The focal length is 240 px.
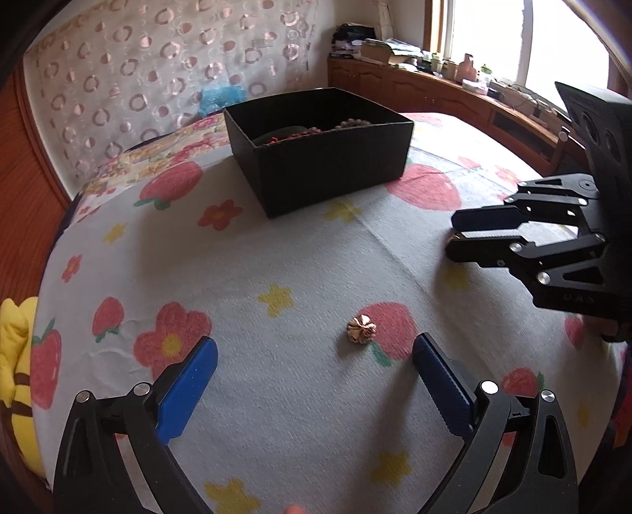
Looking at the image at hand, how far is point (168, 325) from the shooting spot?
0.12 metres

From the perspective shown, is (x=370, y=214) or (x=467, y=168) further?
(x=467, y=168)

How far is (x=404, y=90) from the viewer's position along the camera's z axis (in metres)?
1.18

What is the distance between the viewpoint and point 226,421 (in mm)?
92

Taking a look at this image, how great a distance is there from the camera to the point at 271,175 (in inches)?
5.50

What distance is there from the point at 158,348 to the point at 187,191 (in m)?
0.15

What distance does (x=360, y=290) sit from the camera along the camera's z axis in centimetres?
13.3

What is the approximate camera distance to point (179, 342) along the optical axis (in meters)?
0.12

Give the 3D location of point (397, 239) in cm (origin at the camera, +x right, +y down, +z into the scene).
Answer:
(5.5, -2.0, 15.6)

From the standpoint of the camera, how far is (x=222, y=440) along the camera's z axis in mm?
86

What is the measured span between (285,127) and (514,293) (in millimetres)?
261

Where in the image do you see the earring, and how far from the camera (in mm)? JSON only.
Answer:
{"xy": [361, 328], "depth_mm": 114}

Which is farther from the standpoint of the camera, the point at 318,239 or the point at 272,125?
the point at 272,125

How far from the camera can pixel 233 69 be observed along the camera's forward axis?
1.33m

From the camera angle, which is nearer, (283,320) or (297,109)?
(283,320)

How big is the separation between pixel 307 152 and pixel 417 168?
0.435ft

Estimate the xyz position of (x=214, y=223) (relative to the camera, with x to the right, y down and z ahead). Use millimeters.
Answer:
(-76, -33, 168)

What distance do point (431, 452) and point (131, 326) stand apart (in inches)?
7.18
